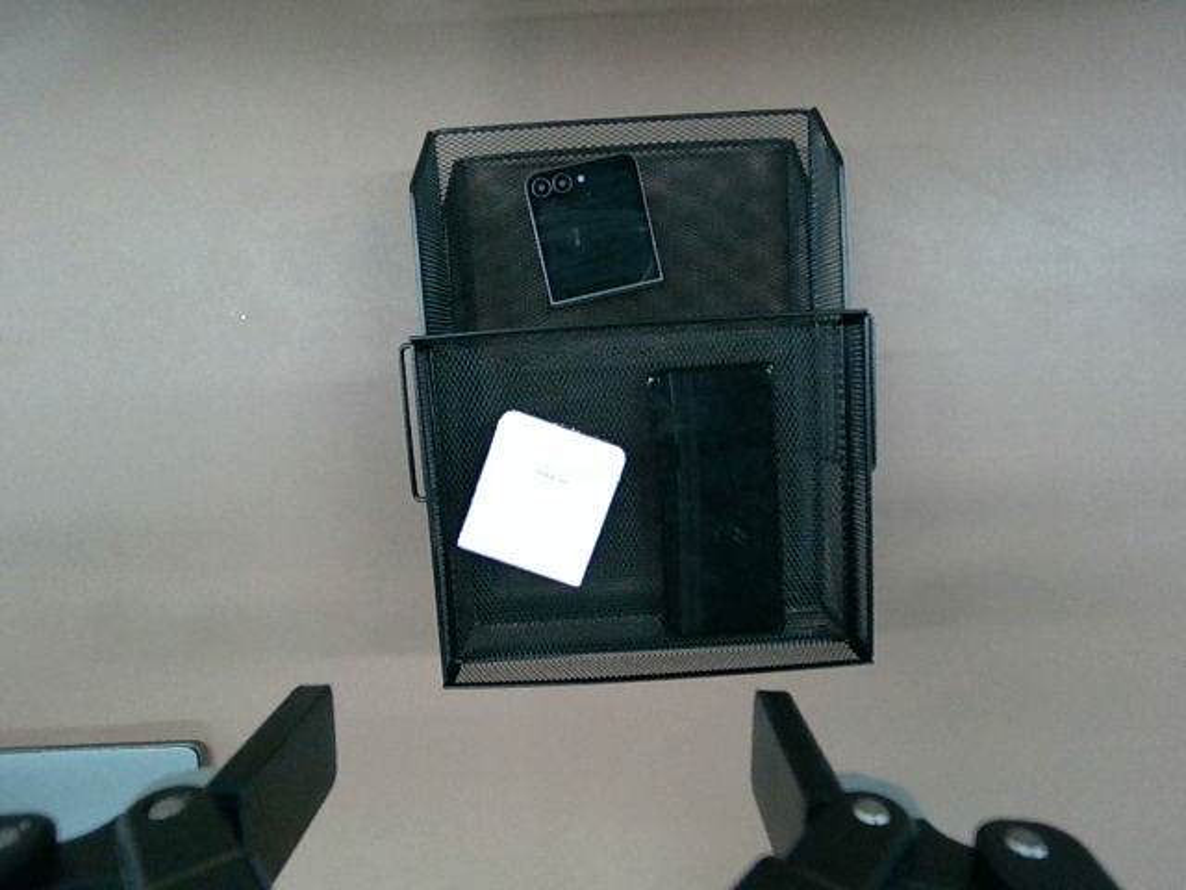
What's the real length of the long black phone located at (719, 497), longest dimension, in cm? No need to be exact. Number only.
16
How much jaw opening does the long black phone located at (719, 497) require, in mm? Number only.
66
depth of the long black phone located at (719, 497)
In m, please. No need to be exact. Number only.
0.41
